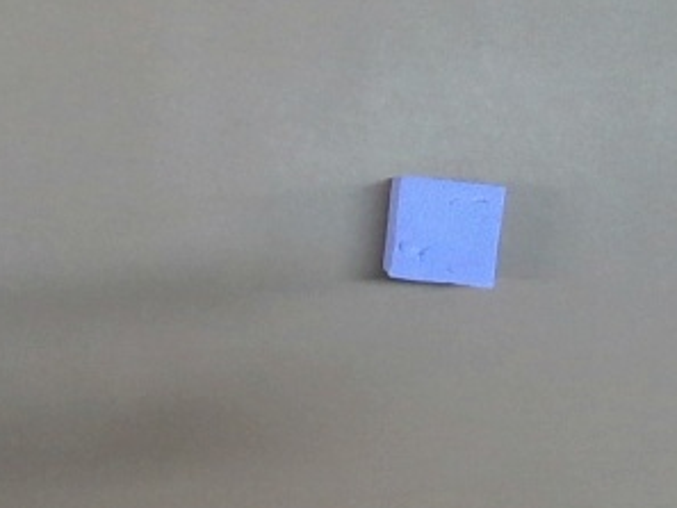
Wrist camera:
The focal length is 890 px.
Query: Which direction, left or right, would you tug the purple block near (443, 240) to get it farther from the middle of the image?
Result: Right
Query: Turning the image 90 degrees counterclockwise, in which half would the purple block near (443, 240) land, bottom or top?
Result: Top
